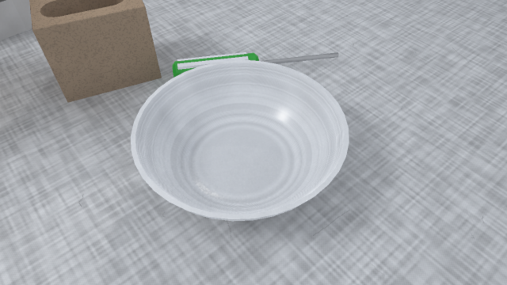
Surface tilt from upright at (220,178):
90°
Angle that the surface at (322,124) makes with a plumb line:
35°
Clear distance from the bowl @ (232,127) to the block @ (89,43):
0.05 metres
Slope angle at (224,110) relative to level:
40°
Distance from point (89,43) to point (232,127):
0.13 metres
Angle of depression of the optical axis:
48°
